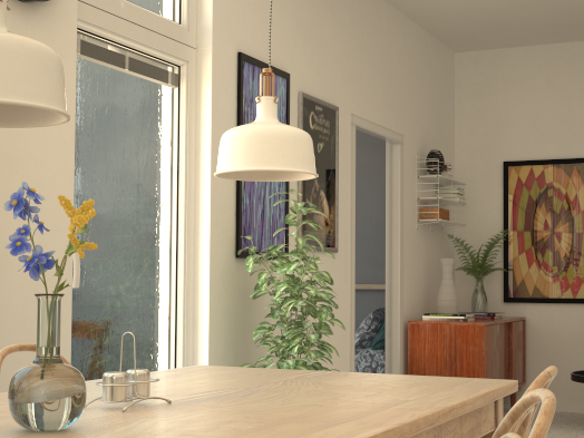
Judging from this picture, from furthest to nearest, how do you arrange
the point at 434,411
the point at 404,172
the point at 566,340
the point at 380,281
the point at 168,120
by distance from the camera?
the point at 380,281
the point at 566,340
the point at 404,172
the point at 168,120
the point at 434,411

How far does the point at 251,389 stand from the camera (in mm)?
2131

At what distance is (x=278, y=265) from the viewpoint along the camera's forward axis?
4517mm

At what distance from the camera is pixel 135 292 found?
4209 mm

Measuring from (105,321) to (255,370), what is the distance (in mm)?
1572

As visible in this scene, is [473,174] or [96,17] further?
[473,174]

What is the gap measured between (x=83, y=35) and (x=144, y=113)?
494mm

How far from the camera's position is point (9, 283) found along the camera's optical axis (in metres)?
3.35

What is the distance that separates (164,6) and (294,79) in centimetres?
112

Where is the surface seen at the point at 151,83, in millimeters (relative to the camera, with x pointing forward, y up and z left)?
(4351, 595, 616)

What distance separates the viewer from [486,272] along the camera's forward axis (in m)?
7.71

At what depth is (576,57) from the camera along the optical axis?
25.4ft

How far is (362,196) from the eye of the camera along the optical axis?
27.8 feet

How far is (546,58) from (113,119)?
475 cm

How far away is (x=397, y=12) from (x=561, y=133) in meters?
1.80

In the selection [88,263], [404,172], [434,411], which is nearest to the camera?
[434,411]

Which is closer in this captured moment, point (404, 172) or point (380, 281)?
point (404, 172)

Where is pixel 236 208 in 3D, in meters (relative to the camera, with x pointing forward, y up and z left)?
(4.76, 0.05, 0.26)

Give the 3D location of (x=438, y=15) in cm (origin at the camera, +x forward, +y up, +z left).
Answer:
(704, 145, -104)

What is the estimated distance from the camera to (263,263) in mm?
5016

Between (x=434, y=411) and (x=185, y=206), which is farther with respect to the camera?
(x=185, y=206)

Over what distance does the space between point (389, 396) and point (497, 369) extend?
5.14 metres

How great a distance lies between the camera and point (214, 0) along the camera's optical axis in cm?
463
